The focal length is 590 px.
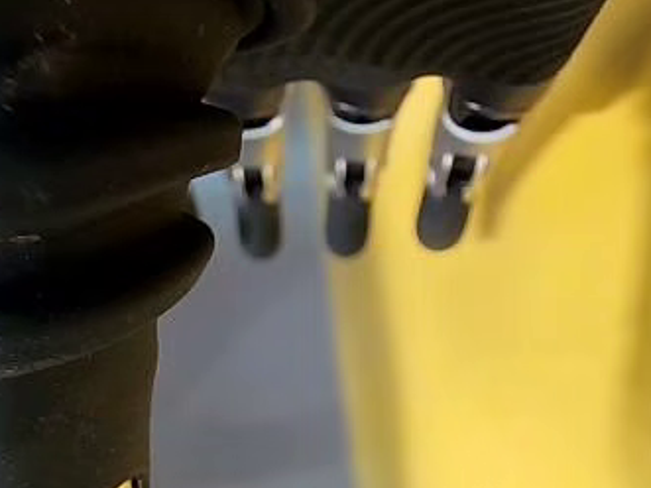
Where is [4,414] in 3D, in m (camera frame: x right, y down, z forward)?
(-0.037, 0.019, 0.063)

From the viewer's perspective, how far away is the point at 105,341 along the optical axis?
63mm

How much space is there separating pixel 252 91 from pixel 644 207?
13.2 centimetres

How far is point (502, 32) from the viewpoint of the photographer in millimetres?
111

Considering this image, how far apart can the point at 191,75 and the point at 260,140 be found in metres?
0.100

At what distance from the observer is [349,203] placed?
0.648ft

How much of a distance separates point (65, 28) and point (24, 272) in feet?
0.076

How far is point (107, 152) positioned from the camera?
5.5 centimetres

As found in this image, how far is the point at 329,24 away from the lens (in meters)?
0.103

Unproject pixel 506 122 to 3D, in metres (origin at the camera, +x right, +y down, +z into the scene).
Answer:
(0.043, -0.028, 0.154)

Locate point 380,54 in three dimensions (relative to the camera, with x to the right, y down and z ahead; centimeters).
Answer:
(0.9, -3.2, 11.1)

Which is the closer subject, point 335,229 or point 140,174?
point 140,174

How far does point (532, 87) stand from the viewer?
13.4 cm

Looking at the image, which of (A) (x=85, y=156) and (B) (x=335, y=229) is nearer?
(A) (x=85, y=156)

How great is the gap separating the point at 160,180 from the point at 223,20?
19 millimetres

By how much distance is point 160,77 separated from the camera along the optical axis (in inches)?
2.47

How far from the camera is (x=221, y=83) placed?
0.412 ft

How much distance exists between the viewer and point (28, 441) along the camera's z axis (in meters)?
0.067
